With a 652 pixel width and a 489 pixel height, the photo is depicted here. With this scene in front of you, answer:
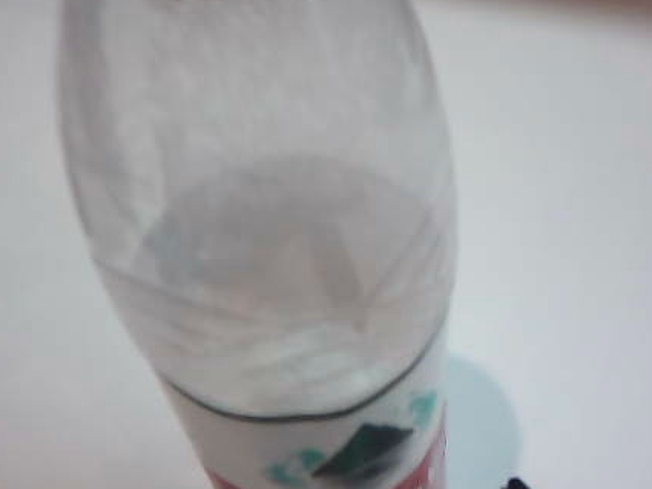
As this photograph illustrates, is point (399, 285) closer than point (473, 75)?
Yes

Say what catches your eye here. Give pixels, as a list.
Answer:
- mineral water bottle [273,252]

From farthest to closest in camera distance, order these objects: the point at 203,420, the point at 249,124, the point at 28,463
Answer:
1. the point at 249,124
2. the point at 28,463
3. the point at 203,420

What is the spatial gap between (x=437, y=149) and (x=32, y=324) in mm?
201

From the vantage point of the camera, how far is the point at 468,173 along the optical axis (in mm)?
325

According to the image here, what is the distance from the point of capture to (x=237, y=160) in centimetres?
35.2

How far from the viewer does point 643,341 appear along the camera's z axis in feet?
0.844

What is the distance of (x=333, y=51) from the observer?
1.331 ft

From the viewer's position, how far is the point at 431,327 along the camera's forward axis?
0.891 feet

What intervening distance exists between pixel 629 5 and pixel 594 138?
119 mm

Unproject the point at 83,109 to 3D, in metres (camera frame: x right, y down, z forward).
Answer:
(-0.140, -0.078, 0.398)

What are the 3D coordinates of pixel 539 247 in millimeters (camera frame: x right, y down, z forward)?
(88, 1, 292)

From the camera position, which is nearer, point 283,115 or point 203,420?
point 203,420

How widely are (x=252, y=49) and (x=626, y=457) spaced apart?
30.0 centimetres

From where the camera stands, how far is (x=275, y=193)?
333 mm

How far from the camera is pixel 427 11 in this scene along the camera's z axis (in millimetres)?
422

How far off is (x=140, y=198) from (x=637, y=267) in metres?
0.226

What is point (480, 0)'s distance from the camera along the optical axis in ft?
1.380
